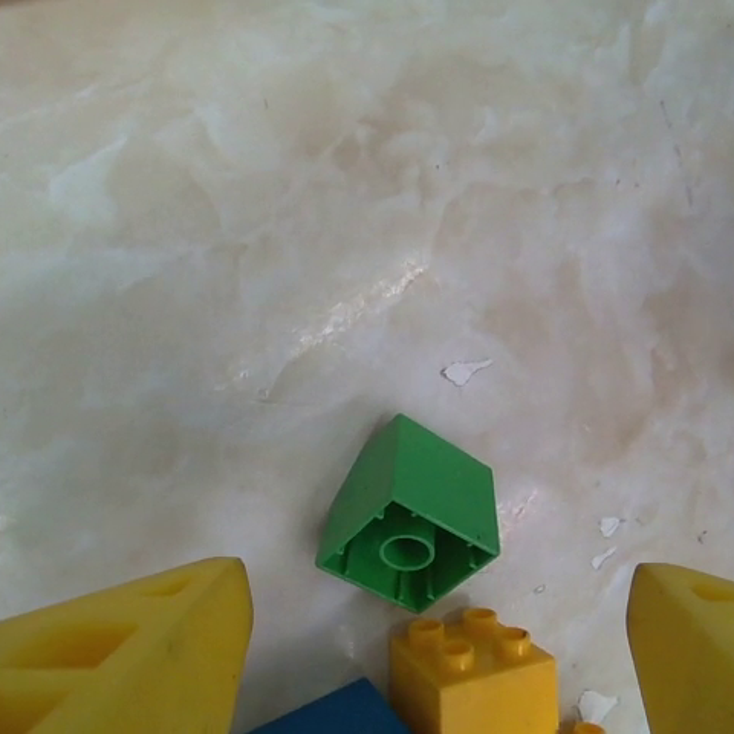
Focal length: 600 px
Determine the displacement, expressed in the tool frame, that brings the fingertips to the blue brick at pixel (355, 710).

It's 2.0 centimetres to the left, 6.2 centimetres down and 2.3 centimetres forward.

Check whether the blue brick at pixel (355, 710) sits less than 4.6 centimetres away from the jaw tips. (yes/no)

No.

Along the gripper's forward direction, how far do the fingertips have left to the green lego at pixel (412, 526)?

Estimated 4.2 centimetres.

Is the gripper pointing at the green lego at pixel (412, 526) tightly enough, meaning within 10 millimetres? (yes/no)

No.

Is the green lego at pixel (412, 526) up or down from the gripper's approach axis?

The gripper should go down.

